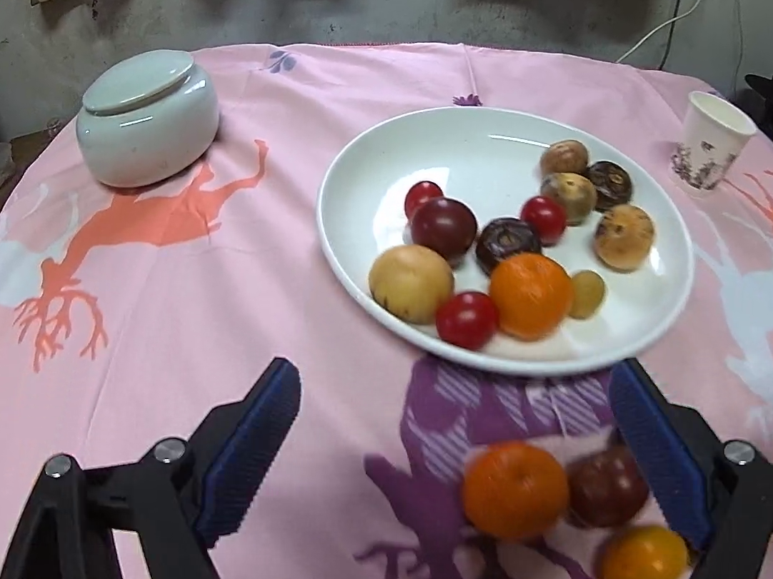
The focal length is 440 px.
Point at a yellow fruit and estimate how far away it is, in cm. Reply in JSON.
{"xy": [643, 562], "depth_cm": 13.4}
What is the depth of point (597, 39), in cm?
98.7
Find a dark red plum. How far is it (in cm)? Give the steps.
Location: (444, 226)
Opposite edges: (414, 209), (472, 243)
Size in the image = √((472 - 414)² + (243 - 209)²) = 67 px
True size ≈ 3.9 cm
Depth = focal length · true size / size in the image = 440 · 3.9 / 67 = 25.6 cm
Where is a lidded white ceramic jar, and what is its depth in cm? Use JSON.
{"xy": [148, 118], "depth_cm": 26.7}
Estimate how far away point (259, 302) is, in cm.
23.8
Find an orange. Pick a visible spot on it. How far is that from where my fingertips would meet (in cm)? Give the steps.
Where the fingertips would meet: at (452, 356), depth ≈ 13.1 cm
Orange: at (530, 296), depth ≈ 22.0 cm
Ahead = object depth - fingertip depth = 22.0 - 13.1 = 8.9 cm
Right of the fingertips ≈ 4.0 cm
Down from the fingertips ≈ -0.7 cm
Total distance = √(ahead² + right² + down²) = √(8.9² + 4.0² + (-0.7)²) = 9.8 cm
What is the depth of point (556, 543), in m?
0.16
